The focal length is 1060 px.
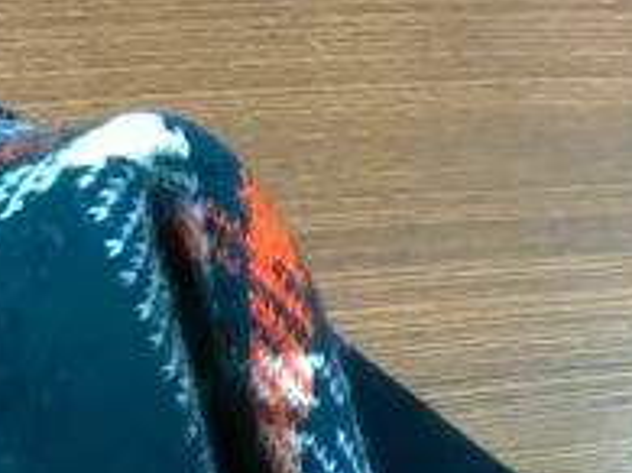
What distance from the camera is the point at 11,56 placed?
0.341 m

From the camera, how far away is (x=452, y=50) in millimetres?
385

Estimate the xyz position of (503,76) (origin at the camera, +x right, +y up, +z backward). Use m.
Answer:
(0.065, 0.055, -0.388)

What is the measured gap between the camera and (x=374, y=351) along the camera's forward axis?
0.341 meters

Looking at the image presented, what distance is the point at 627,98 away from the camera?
1.308ft

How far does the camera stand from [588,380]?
0.359 metres

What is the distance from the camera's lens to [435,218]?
363 millimetres

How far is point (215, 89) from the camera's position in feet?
1.169

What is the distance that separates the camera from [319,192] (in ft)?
1.162

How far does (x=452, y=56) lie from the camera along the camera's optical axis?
38.5 cm

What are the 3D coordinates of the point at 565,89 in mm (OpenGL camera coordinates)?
(87, 51, -393)
